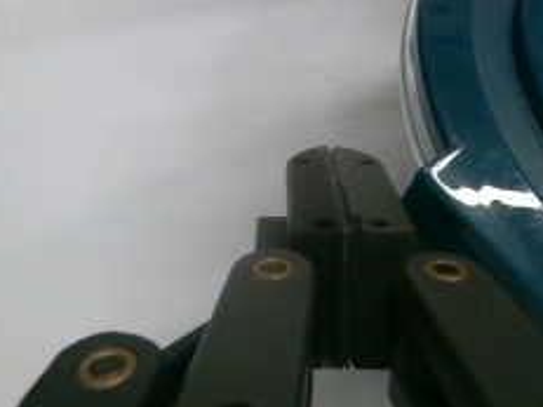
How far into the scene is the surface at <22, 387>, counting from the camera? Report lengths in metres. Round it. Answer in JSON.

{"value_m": 0.13}

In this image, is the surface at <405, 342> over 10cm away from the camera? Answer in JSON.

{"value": false}

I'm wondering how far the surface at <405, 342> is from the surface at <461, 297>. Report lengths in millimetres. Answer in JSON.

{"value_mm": 13}

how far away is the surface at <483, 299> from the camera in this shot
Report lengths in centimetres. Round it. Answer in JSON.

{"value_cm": 7}

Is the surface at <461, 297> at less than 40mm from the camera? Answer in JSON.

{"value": false}

